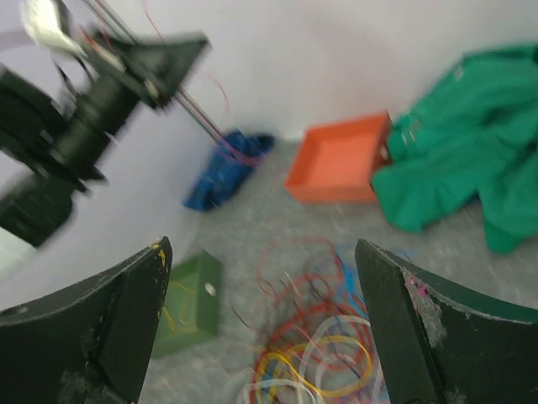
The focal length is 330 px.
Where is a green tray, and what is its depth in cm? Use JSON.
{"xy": [187, 279], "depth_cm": 80.3}
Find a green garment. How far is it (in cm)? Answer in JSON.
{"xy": [462, 145], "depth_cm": 46.3}
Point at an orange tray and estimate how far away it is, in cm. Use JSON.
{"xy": [339, 156], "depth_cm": 75.7}
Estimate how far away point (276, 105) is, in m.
0.853
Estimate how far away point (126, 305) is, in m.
0.101
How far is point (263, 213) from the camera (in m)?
0.794
